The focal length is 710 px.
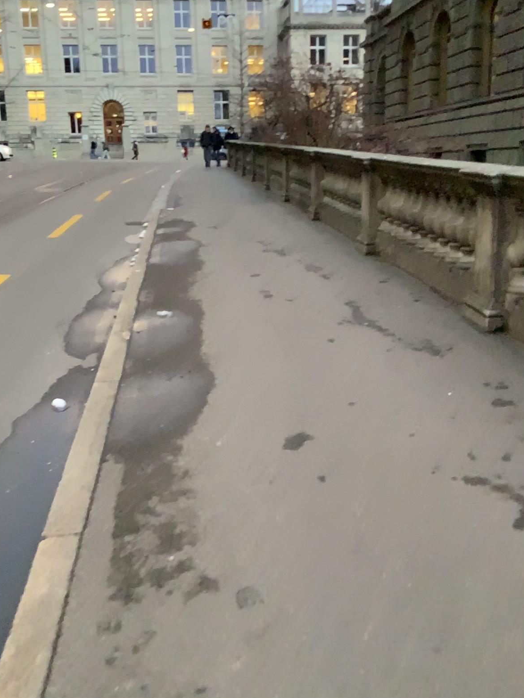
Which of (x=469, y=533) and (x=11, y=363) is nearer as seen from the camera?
(x=469, y=533)

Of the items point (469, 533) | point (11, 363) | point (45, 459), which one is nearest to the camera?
point (469, 533)

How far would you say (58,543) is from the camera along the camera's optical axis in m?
2.63

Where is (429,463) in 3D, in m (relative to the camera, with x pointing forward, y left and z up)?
(3.07, -0.72, -0.49)

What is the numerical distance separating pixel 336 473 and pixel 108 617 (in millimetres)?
1160

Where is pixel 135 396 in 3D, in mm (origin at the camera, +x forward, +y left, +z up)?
(3968, 704, -263)

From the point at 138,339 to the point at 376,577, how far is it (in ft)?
9.98

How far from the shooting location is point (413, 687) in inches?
74.9

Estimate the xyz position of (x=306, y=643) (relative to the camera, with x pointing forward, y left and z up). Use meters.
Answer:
(2.07, -0.13, -0.84)

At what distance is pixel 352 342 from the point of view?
15.2 ft

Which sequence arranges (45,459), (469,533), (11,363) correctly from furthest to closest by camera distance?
(11,363) → (45,459) → (469,533)

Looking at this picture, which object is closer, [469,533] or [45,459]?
[469,533]

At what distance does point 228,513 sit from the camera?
275 centimetres

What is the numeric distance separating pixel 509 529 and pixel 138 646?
1.34 metres

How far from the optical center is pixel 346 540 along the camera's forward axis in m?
2.55

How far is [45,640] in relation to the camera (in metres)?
2.13

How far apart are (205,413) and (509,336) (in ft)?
6.84

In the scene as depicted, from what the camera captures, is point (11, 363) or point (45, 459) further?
point (11, 363)

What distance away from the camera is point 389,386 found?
3922 millimetres

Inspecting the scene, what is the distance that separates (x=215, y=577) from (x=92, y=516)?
2.16 ft

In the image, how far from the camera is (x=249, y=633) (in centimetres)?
212

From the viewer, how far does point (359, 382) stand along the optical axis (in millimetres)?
3994

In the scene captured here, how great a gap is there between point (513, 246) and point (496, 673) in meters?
3.13
